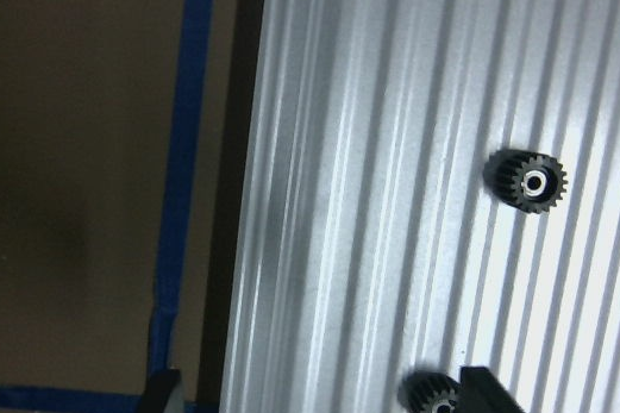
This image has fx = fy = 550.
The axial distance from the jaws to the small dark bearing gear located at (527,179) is 4 centimetres.
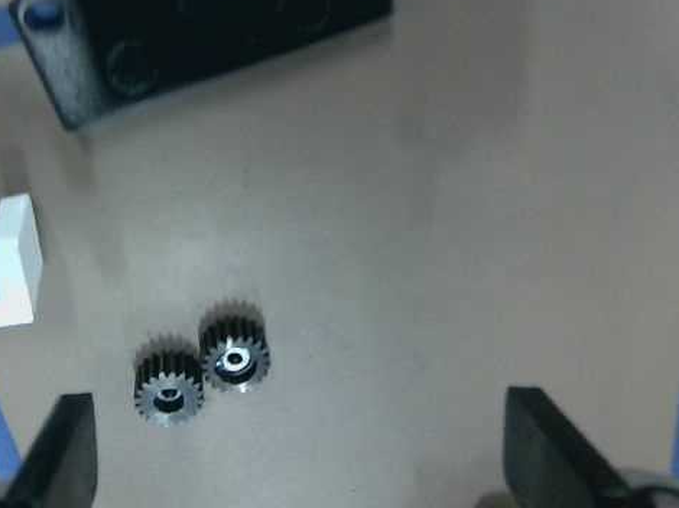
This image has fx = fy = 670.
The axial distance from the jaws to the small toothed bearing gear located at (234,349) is 4 centimetres.
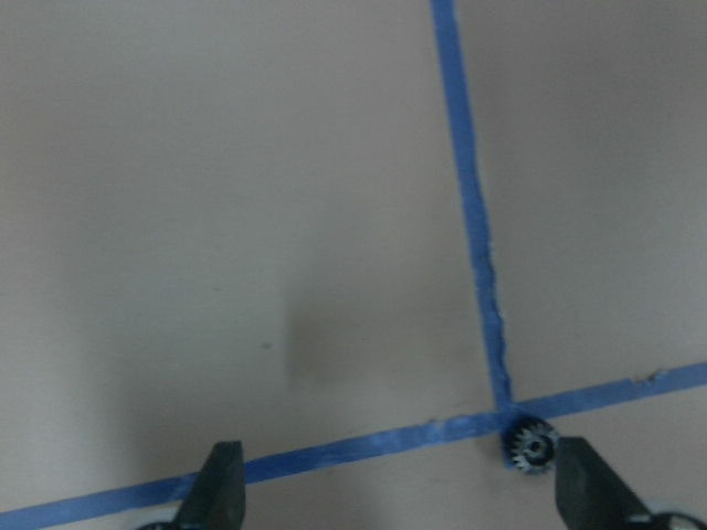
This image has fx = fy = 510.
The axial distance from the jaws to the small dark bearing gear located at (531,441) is 5 centimetres.
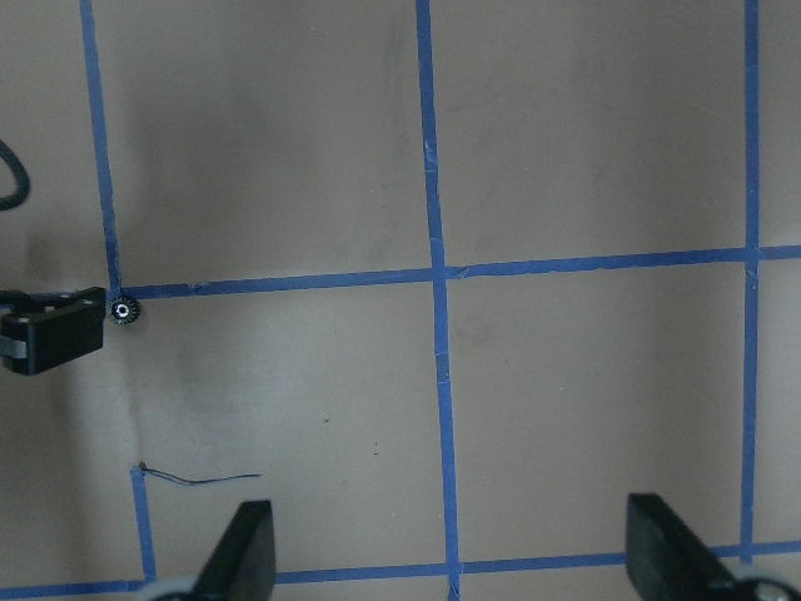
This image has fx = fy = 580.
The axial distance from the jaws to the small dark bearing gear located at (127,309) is 28 centimetres.
